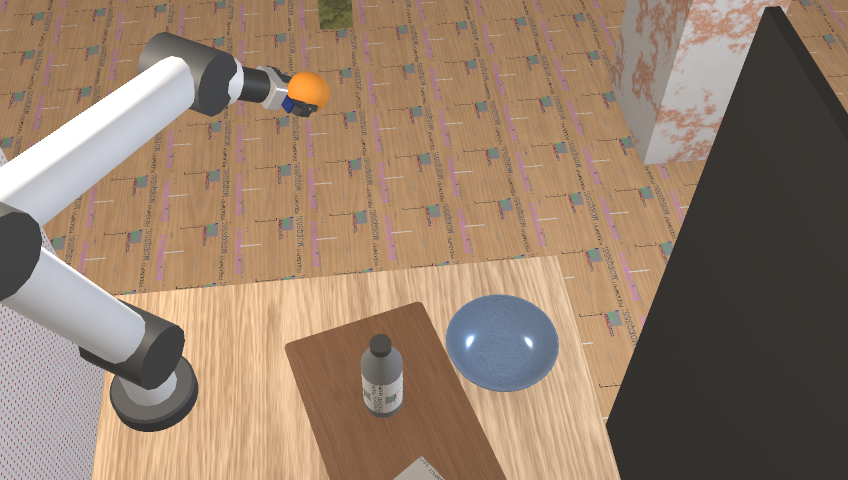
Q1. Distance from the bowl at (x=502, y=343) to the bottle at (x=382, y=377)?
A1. Around 0.25 m

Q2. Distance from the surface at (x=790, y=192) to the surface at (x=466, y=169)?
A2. Around 1.52 m

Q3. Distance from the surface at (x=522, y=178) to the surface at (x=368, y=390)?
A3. Around 1.43 m

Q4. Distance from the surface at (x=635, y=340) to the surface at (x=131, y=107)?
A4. Around 1.52 m

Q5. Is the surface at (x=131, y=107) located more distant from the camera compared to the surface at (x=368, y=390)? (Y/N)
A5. N

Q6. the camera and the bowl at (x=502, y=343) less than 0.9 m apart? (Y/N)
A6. N

